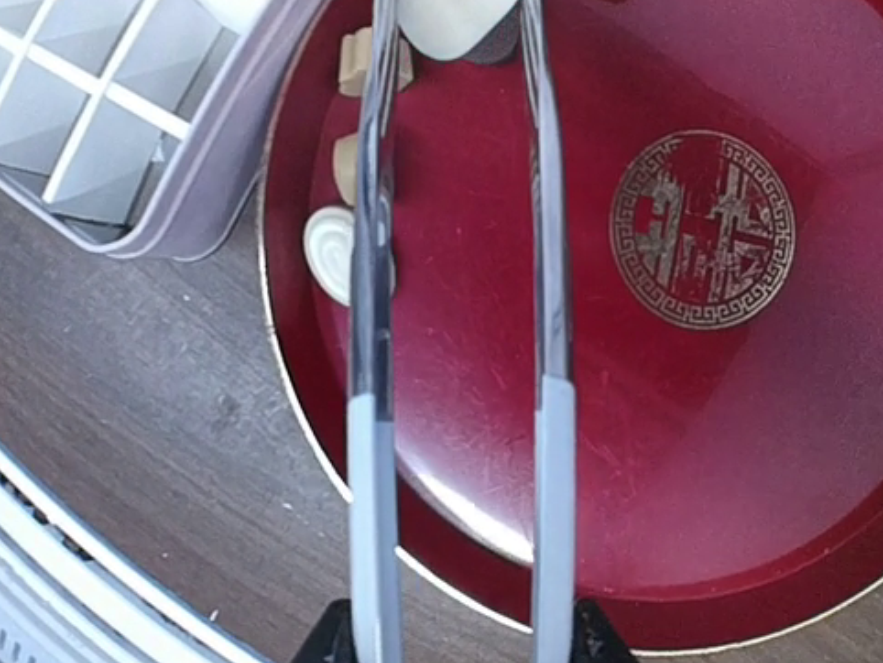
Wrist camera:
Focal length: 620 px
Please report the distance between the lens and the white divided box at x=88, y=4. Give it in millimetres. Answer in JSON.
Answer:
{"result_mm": 190}
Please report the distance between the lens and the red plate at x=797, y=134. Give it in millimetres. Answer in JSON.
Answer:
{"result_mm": 200}
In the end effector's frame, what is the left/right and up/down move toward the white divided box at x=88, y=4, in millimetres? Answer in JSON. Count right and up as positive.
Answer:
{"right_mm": -141, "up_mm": 111}
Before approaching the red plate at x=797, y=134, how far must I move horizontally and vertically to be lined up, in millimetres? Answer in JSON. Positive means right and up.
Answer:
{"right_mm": 124, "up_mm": 60}
